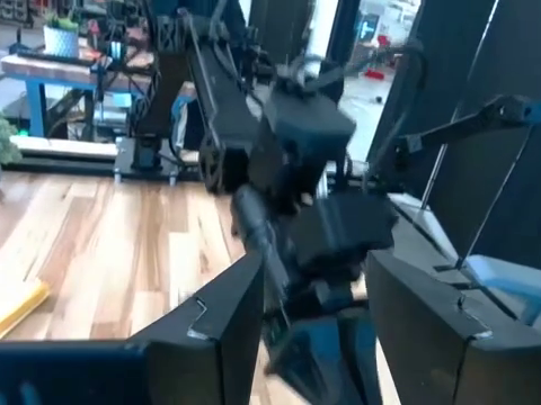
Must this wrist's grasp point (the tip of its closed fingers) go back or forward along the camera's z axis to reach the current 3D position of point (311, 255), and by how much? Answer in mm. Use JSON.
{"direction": "forward", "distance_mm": 102}

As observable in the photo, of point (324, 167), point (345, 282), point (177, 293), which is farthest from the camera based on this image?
point (177, 293)

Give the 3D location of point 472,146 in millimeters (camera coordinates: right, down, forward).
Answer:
(1400, -387, 2449)

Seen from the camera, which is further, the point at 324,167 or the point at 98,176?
the point at 98,176

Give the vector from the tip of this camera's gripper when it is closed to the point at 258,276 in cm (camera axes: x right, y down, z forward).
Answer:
(-1.8, -0.2, -2.0)

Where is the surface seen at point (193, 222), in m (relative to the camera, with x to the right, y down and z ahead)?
(-0.140, 0.036, 0.673)

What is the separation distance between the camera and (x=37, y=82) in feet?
5.095

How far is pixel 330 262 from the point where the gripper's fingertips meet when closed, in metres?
0.105

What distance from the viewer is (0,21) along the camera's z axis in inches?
190.57

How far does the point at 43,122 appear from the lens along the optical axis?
5.469 feet

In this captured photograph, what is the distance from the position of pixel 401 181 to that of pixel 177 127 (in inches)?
22.95

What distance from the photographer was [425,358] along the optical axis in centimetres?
7.0

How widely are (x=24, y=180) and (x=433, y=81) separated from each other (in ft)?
9.066

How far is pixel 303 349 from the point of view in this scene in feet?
0.683

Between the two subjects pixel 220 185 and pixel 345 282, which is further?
pixel 220 185

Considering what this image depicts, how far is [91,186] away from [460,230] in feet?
8.118

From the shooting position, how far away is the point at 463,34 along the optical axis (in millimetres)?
2484

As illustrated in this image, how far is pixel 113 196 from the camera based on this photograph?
704 millimetres

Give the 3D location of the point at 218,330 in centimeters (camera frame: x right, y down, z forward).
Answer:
(-0.9, 2.1, 6.1)

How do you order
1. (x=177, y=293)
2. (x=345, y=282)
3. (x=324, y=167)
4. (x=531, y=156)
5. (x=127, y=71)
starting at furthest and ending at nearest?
(x=531, y=156)
(x=127, y=71)
(x=177, y=293)
(x=324, y=167)
(x=345, y=282)

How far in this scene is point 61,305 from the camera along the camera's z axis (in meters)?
0.450

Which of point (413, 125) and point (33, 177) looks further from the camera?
point (413, 125)

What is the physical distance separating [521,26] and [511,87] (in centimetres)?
35.3

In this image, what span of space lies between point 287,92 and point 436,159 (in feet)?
9.664

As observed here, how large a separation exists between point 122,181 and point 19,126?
1.527m

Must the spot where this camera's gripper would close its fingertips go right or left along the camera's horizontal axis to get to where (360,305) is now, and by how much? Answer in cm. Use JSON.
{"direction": "right", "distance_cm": 3.9}

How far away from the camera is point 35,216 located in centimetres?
60.1
